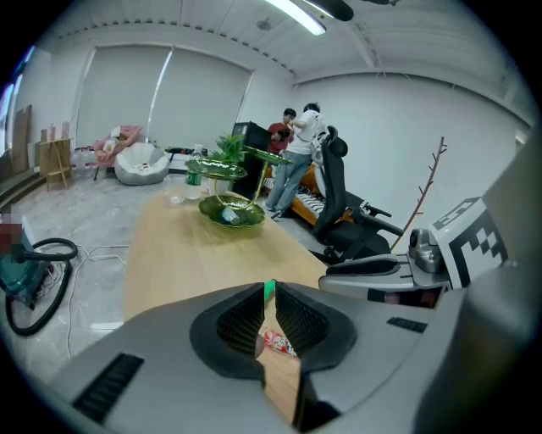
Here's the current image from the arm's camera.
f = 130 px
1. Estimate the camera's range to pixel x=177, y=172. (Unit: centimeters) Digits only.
221.4
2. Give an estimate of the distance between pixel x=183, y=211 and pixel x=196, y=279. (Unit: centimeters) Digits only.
29.5
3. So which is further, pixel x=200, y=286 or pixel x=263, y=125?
pixel x=263, y=125
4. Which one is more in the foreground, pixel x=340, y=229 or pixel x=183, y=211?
pixel x=183, y=211
